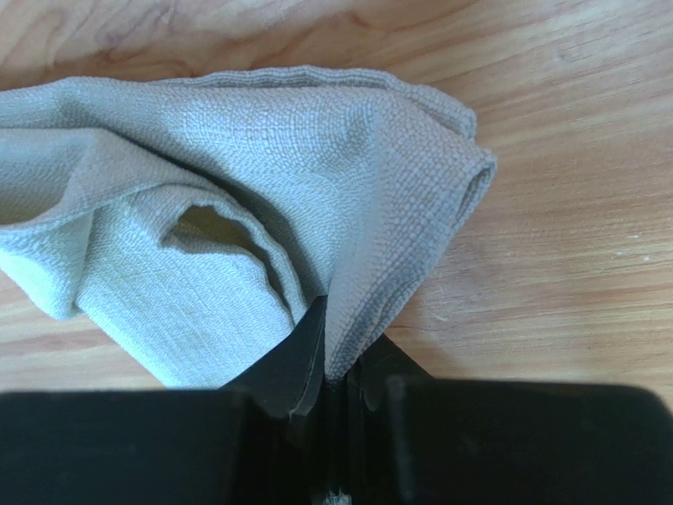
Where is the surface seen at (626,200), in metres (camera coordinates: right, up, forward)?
(0.071, 0.013, 0.112)

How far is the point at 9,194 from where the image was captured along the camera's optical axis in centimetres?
12.6

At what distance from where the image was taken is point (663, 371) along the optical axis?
0.533ft

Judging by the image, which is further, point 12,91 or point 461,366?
point 461,366

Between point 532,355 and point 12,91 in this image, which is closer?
point 12,91

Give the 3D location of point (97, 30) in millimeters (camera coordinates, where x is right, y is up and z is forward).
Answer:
(-54, 50, 103)

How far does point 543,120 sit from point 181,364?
0.527 feet

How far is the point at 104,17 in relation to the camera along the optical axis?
0.100 m

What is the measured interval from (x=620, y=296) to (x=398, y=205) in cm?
8.8

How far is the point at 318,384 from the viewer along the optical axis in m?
0.079

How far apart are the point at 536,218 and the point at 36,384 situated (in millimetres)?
316

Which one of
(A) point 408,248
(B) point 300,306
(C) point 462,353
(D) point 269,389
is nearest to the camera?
(D) point 269,389

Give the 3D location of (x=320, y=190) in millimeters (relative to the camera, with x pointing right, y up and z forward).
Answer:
(-4, 16, 119)

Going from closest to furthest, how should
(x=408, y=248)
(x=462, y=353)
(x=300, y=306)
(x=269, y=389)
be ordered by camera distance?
(x=269, y=389) → (x=408, y=248) → (x=300, y=306) → (x=462, y=353)

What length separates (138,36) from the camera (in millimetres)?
102

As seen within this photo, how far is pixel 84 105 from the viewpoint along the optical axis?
113 millimetres

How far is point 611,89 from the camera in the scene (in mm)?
92

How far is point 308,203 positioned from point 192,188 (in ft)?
0.105

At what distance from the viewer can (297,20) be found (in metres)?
0.093

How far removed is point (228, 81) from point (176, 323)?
4.04 inches

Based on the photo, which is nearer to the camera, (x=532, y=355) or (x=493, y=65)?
(x=493, y=65)

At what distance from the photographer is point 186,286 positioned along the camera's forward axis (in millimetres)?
161

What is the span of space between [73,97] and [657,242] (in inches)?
6.04
